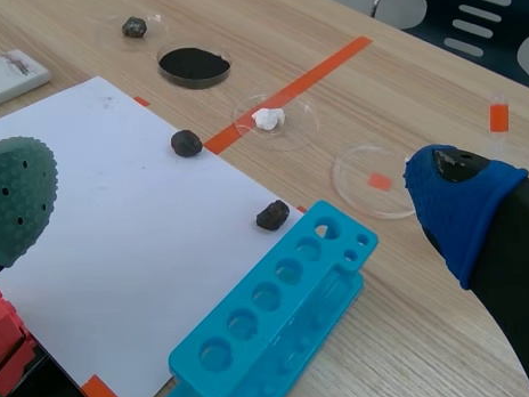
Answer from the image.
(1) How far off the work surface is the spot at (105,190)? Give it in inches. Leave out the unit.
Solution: 0.0
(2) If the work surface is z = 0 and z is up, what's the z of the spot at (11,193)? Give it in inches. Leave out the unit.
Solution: 9.4
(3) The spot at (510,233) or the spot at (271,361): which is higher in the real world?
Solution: spot at (510,233)
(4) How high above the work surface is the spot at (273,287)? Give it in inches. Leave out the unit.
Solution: 2.9
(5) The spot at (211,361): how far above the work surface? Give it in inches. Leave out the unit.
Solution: 2.7
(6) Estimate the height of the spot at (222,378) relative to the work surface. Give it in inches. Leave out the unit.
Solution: 2.9
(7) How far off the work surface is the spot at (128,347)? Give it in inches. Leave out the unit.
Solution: 0.0
